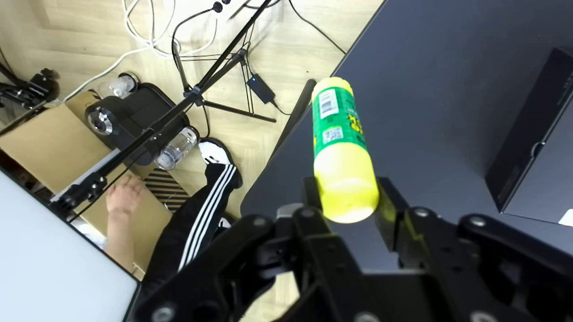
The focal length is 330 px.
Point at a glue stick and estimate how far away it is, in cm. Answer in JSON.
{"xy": [343, 147], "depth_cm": 16.6}
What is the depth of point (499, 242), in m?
0.108
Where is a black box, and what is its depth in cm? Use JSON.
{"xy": [540, 156], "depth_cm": 38.7}
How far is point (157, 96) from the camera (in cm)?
141.2
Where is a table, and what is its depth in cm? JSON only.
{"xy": [430, 111], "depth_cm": 46.5}
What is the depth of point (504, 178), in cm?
45.3
